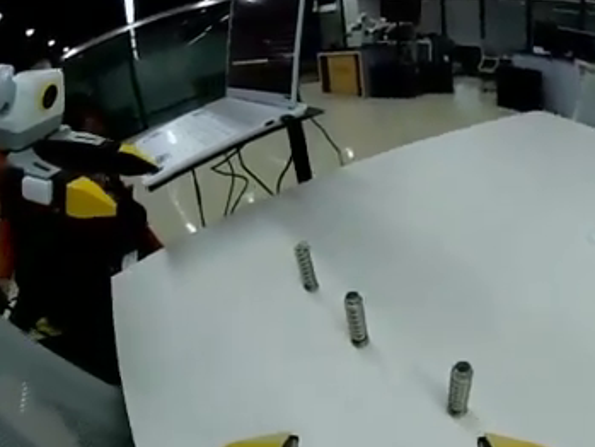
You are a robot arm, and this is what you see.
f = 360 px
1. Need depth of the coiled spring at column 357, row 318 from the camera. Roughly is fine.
Approximately 292 mm
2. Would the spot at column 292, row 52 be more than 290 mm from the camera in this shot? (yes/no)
Yes
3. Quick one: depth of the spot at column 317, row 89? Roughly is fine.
Approximately 5772 mm
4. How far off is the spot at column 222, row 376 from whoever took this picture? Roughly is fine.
Approximately 318 mm
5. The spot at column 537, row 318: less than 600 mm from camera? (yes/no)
Yes
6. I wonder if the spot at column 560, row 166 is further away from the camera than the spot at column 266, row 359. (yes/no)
Yes
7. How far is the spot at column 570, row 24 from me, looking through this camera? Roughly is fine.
Approximately 3304 mm
